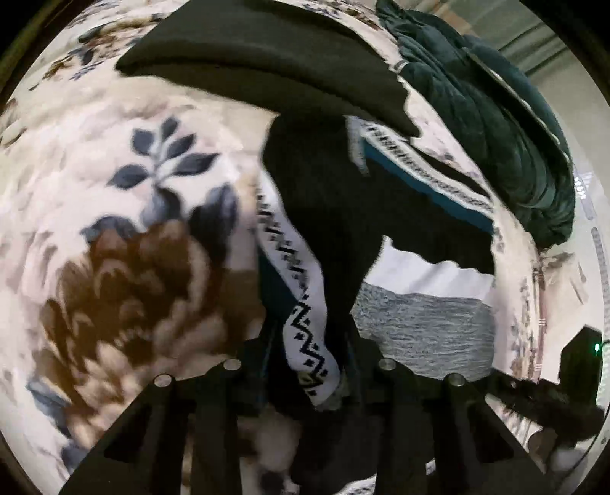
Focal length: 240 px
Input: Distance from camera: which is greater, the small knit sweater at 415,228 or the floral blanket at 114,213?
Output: the small knit sweater
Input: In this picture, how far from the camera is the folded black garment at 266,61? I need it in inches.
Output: 5.3 inches
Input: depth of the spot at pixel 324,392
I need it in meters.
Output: 0.098 meters
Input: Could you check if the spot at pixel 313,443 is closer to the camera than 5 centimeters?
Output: no
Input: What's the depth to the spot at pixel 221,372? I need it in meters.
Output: 0.073 meters
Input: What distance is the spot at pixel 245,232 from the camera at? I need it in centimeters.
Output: 12.9 centimeters
